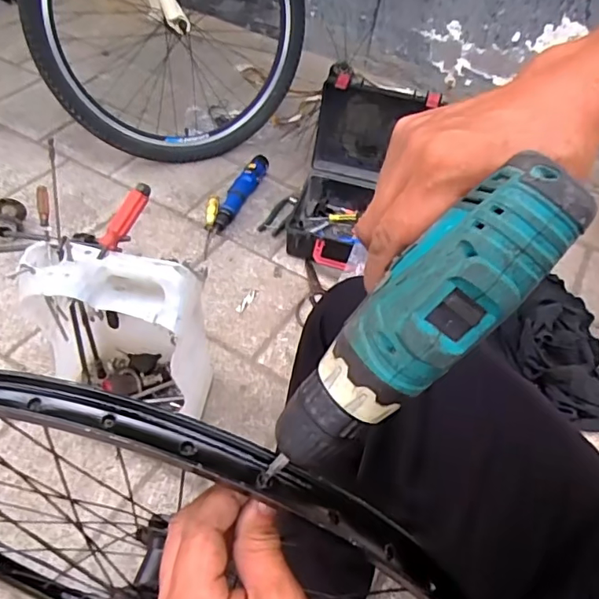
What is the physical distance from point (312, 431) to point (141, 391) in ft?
2.263

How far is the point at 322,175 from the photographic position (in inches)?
49.09

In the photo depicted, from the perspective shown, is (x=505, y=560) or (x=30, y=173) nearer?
(x=505, y=560)

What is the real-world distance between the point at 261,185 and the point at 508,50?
31.27 inches

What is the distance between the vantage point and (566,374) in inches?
37.86

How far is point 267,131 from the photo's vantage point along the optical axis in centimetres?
142.5

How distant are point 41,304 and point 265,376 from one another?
41.5 centimetres

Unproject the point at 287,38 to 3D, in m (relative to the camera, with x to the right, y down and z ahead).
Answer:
(-0.029, -0.625, 1.267)

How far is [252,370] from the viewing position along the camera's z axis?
0.992 meters

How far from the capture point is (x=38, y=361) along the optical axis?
94.3 cm

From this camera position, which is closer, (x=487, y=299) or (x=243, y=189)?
(x=487, y=299)

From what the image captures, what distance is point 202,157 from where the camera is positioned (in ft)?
4.411

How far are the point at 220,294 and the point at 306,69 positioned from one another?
0.992 metres

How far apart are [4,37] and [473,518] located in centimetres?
182.2

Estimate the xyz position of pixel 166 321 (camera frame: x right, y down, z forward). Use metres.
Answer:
(-0.173, 0.029, 0.686)

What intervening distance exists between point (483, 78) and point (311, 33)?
541 mm

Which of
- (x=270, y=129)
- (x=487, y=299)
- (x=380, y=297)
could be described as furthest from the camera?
(x=270, y=129)

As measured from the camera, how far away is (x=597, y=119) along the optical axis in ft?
0.868

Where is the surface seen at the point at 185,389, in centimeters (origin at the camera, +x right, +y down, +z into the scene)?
(-17.1, 13.4, 78.8)

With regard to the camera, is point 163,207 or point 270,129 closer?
point 163,207

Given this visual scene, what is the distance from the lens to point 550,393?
963mm

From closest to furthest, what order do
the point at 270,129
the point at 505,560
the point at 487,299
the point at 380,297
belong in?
the point at 487,299 < the point at 380,297 < the point at 505,560 < the point at 270,129

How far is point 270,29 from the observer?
172.9 centimetres
